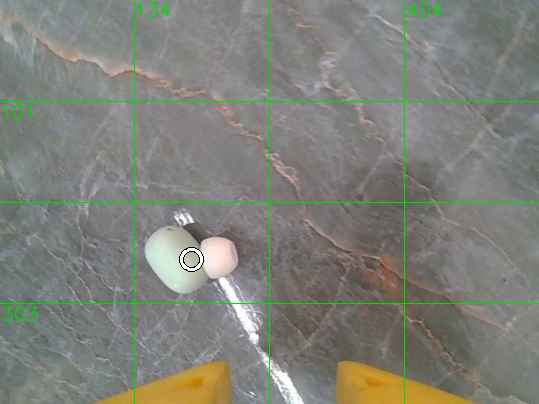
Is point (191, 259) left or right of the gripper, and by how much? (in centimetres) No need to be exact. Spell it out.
Left by three centimetres
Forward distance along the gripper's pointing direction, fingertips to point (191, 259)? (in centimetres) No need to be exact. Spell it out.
Three centimetres
